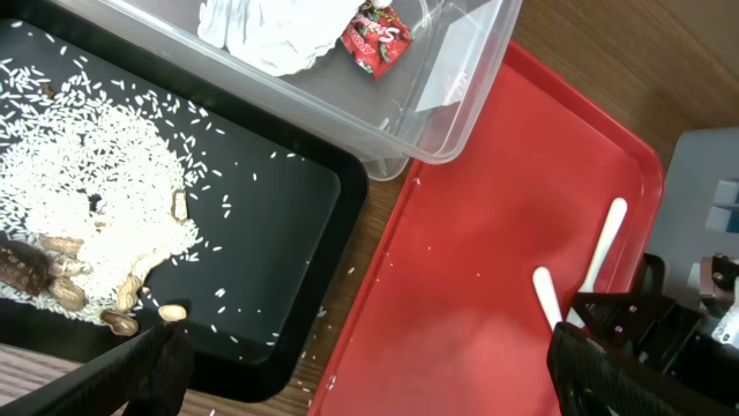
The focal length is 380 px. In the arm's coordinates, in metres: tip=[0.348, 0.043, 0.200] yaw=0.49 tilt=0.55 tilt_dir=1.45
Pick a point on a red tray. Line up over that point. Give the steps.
Red tray: pixel (499, 214)
Where the gripper would land: (280, 248)
Error right in the image ≈ 0.207 m
Error up in the image ≈ 0.025 m
Image right, in the arm's axes = (cos(yaw), sin(yaw)) = (cos(0.49), sin(0.49)) = (0.882, 0.471)
Image up, in the arm's axes = (-sin(yaw), cos(yaw)) = (-0.471, 0.882)
Move = error right · image right + error up · image up = 0.207 · (0.882, 0.471) + 0.025 · (-0.471, 0.882) = (0.171, 0.120) m
Target = tip + move = (0.348, 0.043) + (0.171, 0.120) = (0.519, 0.163) m
Length of the move = √(0.171² + 0.120²) = 0.209 m
Already lined up (within 0.02 m)? 0.209 ≥ 0.02, so no
